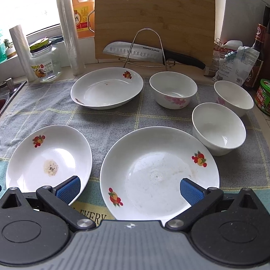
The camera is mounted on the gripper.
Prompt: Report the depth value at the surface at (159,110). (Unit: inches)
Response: 13.7

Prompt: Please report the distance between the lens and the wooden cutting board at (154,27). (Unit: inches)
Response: 14.1

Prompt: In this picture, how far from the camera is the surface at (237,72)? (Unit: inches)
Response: 14.8

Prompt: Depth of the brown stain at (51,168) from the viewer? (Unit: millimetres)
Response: 252

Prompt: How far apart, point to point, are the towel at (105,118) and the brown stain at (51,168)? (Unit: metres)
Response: 0.156

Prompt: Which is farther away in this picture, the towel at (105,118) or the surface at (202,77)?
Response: surface at (202,77)

